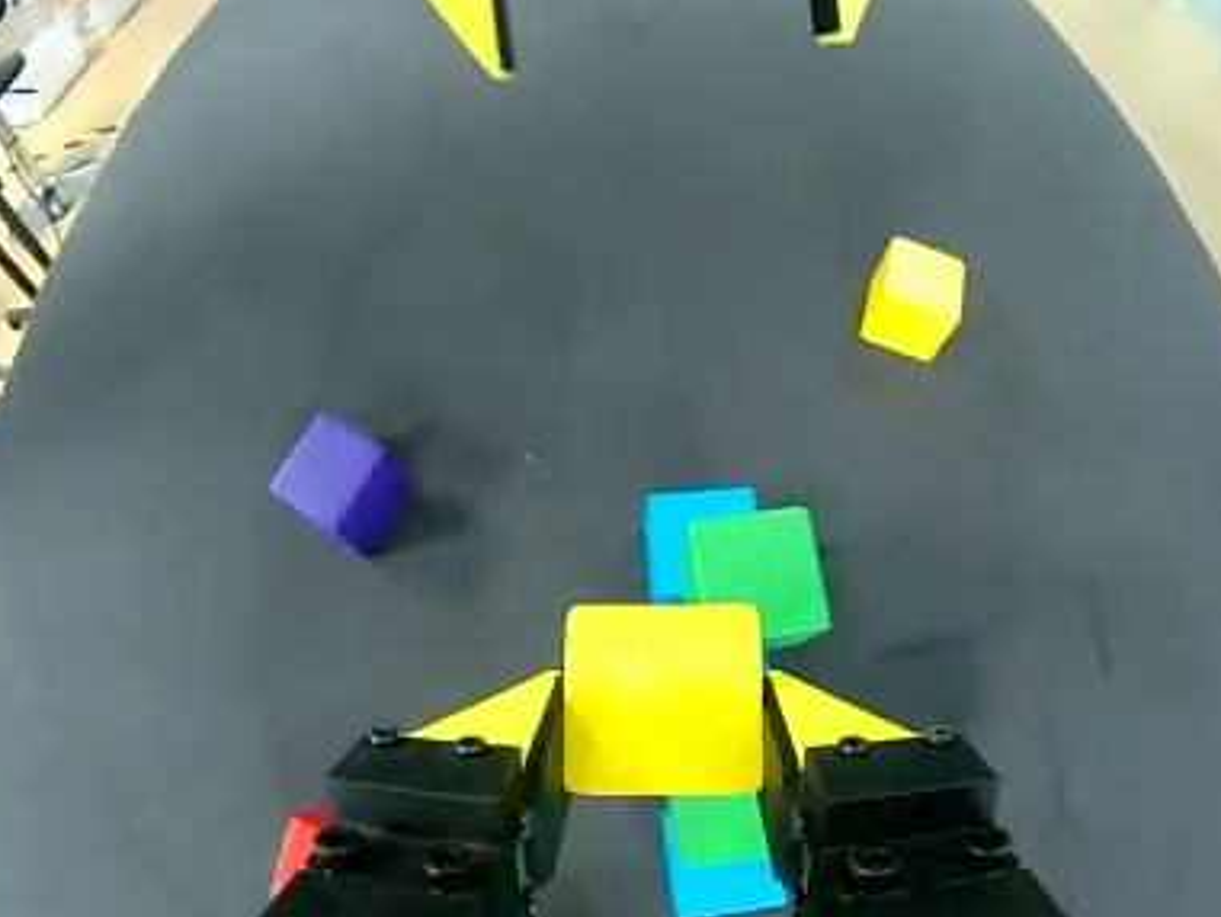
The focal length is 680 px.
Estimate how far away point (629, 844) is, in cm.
17.1
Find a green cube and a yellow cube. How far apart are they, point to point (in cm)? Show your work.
Green cube: at (754, 556), depth ≈ 15.3 cm
Yellow cube: at (661, 713), depth ≈ 10.3 cm
Difference across the image ≈ 2.6 cm
Depth difference = 15.3 - 10.3 = 5.0 cm
Straight-line distance = sqrt(difference across the image^2 + depth difference^2) = sqrt(2.6^2 + 5.0^2) = 5.6 cm
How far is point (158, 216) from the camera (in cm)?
26.3
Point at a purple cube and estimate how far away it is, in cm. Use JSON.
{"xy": [334, 476], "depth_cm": 18.3}
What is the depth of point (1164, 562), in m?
0.222
